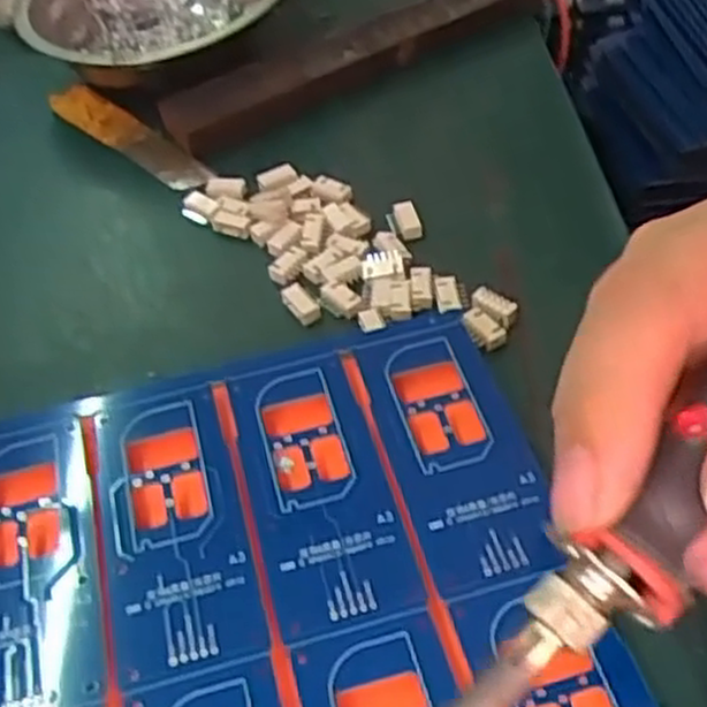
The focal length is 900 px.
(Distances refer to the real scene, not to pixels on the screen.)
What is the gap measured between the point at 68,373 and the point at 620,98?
2.074 feet

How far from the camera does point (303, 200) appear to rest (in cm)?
36.3

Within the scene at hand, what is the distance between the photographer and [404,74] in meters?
0.414

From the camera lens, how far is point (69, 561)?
0.240 meters

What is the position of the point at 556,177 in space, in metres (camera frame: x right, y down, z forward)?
(0.082, -0.071, 0.364)

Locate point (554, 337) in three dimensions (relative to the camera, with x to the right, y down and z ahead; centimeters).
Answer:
(7.0, -0.5, 31.6)

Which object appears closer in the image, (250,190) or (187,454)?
(187,454)

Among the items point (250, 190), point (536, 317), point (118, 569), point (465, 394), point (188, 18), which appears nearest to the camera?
point (118, 569)

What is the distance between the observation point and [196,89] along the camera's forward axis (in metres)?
0.401

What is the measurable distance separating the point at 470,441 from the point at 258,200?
0.152 m

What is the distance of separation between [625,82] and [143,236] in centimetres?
56.8

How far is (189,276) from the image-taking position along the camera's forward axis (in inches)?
13.63

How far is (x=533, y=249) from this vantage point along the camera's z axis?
0.339m

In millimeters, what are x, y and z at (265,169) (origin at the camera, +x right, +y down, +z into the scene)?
(-37, -76, 374)

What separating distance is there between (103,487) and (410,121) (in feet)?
0.729

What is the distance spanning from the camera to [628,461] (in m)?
0.152

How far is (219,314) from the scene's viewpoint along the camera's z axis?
13.02 inches

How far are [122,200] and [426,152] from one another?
5.10 inches

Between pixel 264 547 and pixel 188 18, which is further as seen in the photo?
pixel 188 18

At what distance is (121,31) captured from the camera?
45.6 centimetres

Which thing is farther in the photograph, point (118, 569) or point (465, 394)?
point (465, 394)

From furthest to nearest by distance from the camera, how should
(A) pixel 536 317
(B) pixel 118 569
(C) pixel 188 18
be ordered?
(C) pixel 188 18 > (A) pixel 536 317 > (B) pixel 118 569

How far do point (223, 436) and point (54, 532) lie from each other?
5.4cm
